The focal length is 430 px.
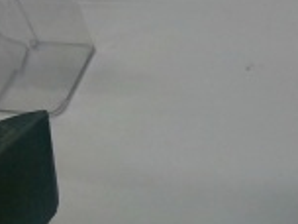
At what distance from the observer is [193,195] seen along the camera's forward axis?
198mm

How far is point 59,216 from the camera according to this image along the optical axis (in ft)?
0.681

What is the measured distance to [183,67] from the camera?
9.93 inches

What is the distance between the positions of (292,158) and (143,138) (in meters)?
0.077

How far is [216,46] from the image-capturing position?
25.8cm

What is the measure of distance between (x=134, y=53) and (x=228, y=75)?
0.206 feet

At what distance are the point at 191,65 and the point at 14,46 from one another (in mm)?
96

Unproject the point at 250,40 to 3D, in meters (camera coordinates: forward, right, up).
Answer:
(0.255, 0.062, 0.044)

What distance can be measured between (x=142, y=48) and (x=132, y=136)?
0.223ft

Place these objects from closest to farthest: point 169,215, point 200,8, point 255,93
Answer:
point 169,215 < point 255,93 < point 200,8

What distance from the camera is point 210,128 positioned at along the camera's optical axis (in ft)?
0.723

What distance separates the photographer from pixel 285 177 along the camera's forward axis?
0.632 ft

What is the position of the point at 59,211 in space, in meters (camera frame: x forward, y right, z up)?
(0.210, -0.040, -0.046)

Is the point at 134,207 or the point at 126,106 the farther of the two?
the point at 126,106

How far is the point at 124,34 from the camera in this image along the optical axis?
284 mm

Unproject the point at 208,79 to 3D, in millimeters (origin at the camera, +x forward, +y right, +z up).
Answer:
(242, 35, 19)

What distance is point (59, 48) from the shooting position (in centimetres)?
24.9

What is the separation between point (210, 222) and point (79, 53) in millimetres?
135

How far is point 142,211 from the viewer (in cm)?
20.0

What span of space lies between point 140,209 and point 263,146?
6.6 centimetres

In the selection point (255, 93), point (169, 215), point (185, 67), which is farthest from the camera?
point (185, 67)

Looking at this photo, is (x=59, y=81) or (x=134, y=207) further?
(x=59, y=81)
